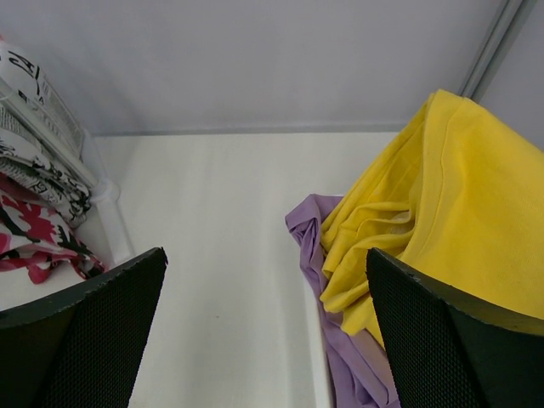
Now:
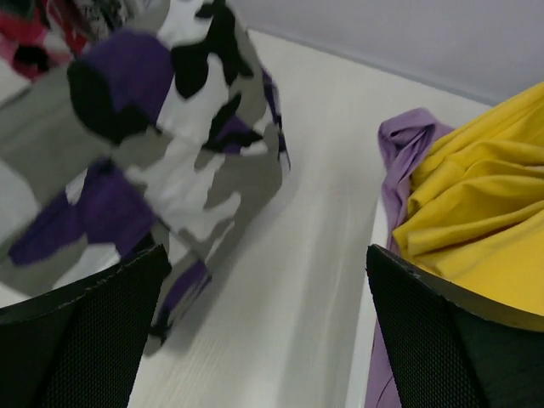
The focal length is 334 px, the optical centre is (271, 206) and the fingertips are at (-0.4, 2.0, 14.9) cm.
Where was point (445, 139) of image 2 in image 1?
[333, 214]
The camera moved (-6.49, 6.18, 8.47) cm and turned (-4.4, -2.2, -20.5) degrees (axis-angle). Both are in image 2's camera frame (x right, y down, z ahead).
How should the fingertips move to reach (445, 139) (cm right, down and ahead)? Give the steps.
Match in image 1: (333, 214)
Lens distortion: small
Without the rotation = (333, 214) rotated by (4.4, 2.2, 20.5) degrees = (344, 212)
Shift in x = 344 - 445 = -101 px
Pixels from centre = 344 - 271 = 73 px
Depth = (focal length × move right - pixels from centre × move ahead) / shift = (334 × (-6.49) - 73 × 8.47) / (-101) = (-2167.66 - 618.31) / (-101) = -2785.97 / (-101) = 27.6 cm
Right of the camera = (x - centre x) × depth / focal length = (445 - 271) × 27.6 / 334 = 14.4 cm
Down from the camera = (y - centre y) × depth / focal length = (139 - 206) × 27.6 / 334 = -5.5 cm
Offset = (right, down, depth) - fingertips = (14.4, -5.5, 27.6) - (-0.4, 2.0, 14.9) = (14.8, -7.5, 12.7) cm
Is that point where the fingertips would close? no
